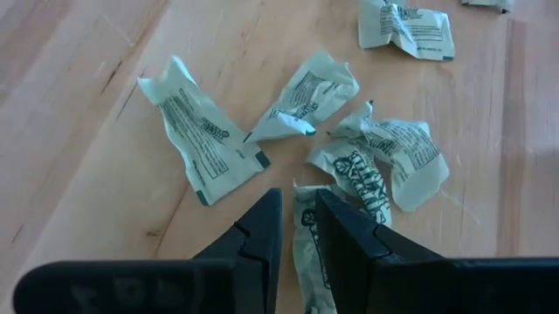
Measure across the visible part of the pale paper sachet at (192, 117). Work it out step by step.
Real size: about 5.7 cm
Edges: (163, 74), (238, 186)
Size in pixels = sqrt((238 - 163)^2 + (186 - 74)^2) = 135 px
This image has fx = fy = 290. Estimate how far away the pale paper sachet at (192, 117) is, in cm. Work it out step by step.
Depth = focal length * real size / size in pixels = 290 * 5.7 / 135 = 12.2 cm
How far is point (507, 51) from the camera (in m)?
0.150
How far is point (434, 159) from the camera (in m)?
0.118
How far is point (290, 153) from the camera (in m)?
0.123
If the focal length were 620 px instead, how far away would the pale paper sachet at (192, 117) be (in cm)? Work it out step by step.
Depth = focal length * real size / size in pixels = 620 * 5.7 / 135 = 26.2 cm
